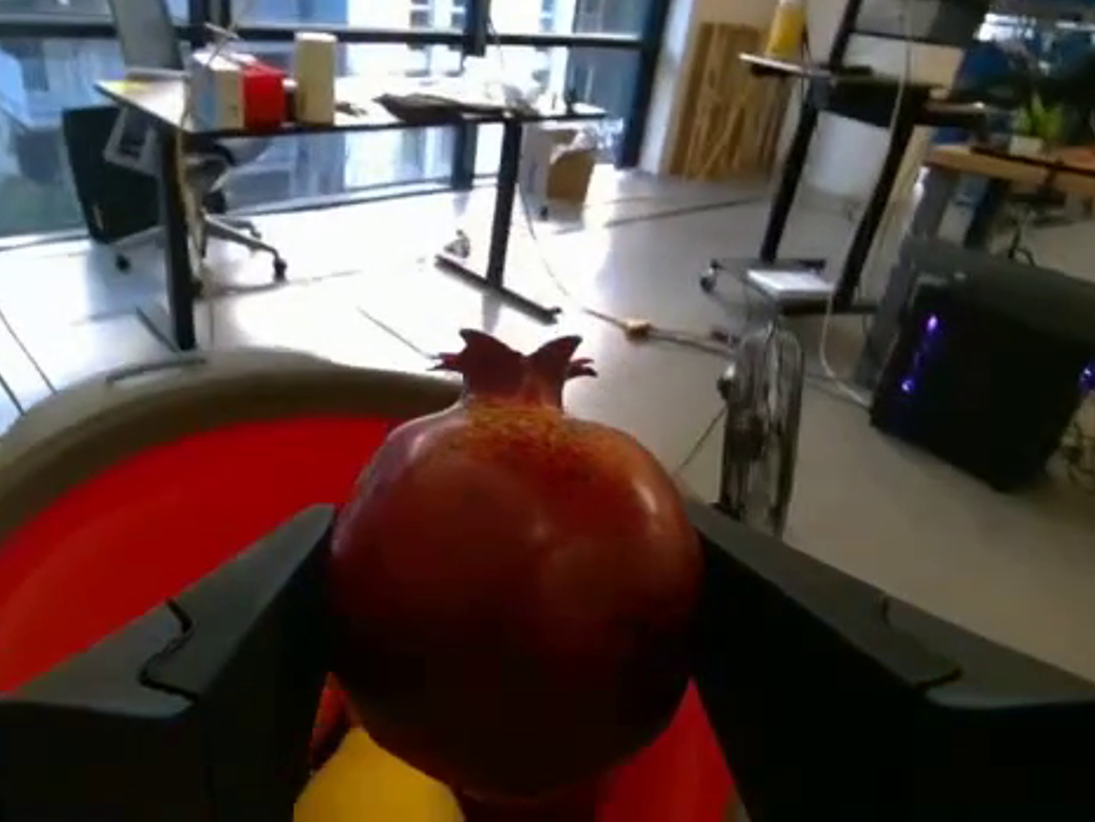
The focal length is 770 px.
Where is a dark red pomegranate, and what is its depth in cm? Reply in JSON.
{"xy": [515, 576], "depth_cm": 7.7}
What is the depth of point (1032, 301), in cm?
210.8
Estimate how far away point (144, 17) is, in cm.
275.8
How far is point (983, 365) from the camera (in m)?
2.184
